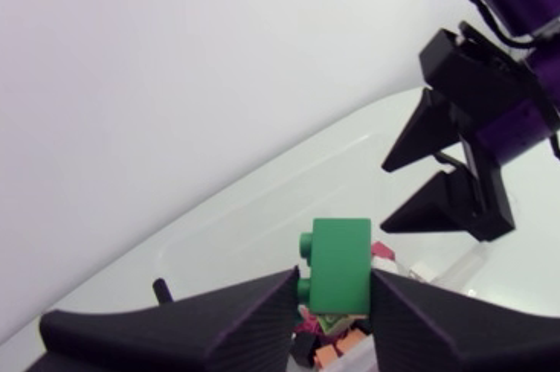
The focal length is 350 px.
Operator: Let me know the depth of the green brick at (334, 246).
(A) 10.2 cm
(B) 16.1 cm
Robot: (A) 10.2 cm
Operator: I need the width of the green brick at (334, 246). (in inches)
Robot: 0.7 in
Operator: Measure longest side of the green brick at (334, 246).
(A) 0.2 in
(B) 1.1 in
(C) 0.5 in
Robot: (B) 1.1 in
